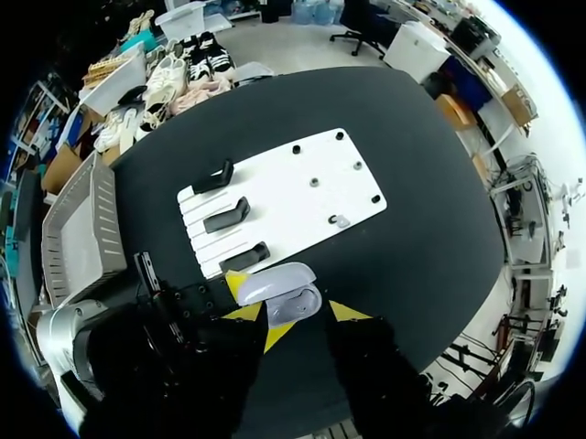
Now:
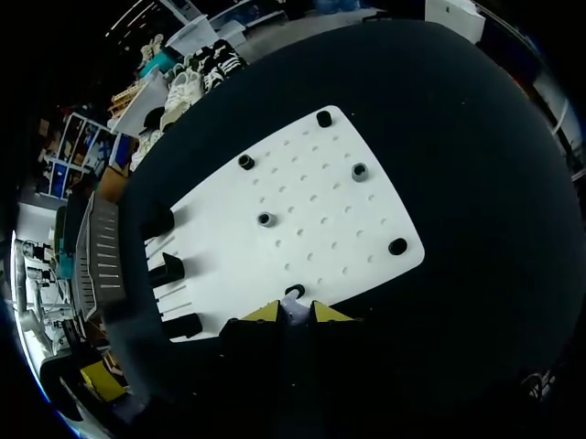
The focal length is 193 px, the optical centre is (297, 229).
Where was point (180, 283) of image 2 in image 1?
[235, 228]
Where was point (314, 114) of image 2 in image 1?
[334, 132]
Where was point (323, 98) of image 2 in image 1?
[334, 119]
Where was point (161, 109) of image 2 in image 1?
[143, 88]
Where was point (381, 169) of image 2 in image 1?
[365, 165]
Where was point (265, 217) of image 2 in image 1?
[315, 180]
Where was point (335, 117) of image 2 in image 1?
[345, 136]
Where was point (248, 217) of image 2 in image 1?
[301, 180]
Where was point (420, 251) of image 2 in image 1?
[385, 202]
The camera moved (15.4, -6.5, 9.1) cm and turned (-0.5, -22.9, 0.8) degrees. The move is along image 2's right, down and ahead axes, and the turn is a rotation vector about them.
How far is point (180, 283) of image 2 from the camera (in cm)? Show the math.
Match in image 1: (235, 228)
Lens distortion: too large to triangulate
Estimated depth: about 18.4 cm
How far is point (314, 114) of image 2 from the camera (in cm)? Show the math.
Match in image 1: (334, 132)
Lens distortion: too large to triangulate
Estimated depth: about 15.8 cm
